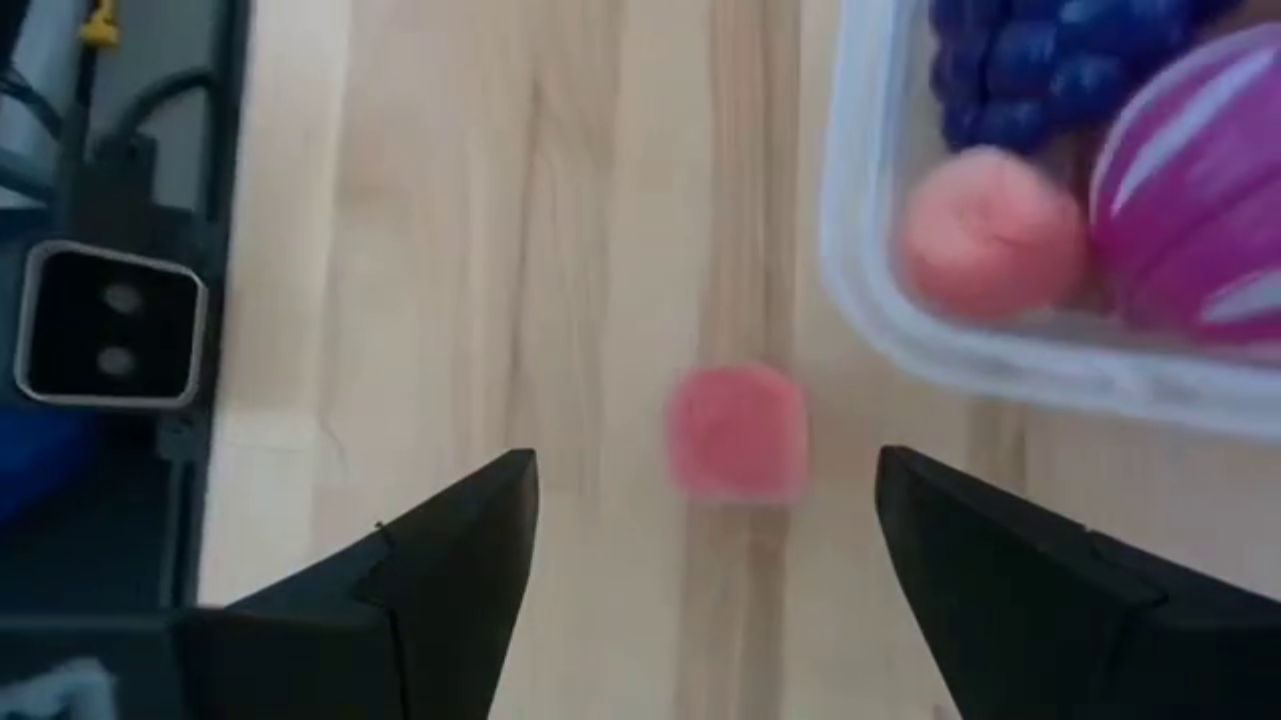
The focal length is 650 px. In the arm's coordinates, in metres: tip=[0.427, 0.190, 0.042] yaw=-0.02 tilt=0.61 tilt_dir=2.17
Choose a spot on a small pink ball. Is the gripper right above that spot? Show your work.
Small pink ball: pixel (991, 233)
Where the gripper would land: (735, 468)
Offset right in the image ≈ 0.047 m
Offset up in the image ≈ 0.040 m
Image right, in the arm's axes = (cos(yaw), sin(yaw)) = (cos(-0.02), sin(-0.02)) = (1.000, -0.020)
Image up, in the arm's axes = (-sin(yaw), cos(yaw)) = (0.020, 1.000)
Move = offset right × image right + offset up × image up = 0.047 × (1.000, -0.020) + 0.040 × (0.020, 1.000) = (0.048, 0.039) m
Goal = tip + move = (0.427, 0.190) + (0.048, 0.039) = (0.475, 0.229) m
Length of the move = √(0.048² + 0.039²) = 0.062 m
Lined up (within 0.02 m)? 0.062 ≥ 0.02, so no
